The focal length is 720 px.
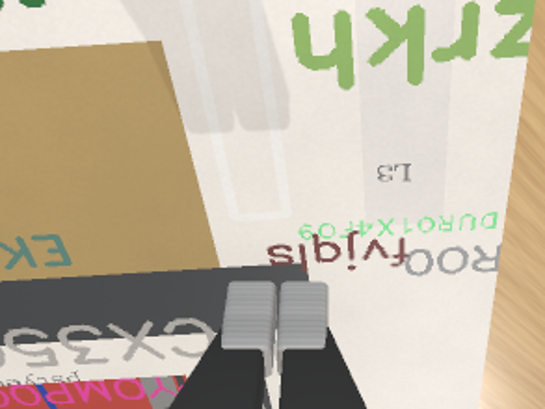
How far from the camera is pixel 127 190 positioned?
0.139m

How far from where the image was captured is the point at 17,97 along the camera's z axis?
126mm

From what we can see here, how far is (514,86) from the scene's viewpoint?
0.390ft

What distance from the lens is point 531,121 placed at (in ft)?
0.406

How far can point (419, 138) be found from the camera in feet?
0.418

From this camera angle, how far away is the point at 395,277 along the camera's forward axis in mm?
153

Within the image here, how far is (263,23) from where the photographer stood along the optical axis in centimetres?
11.3
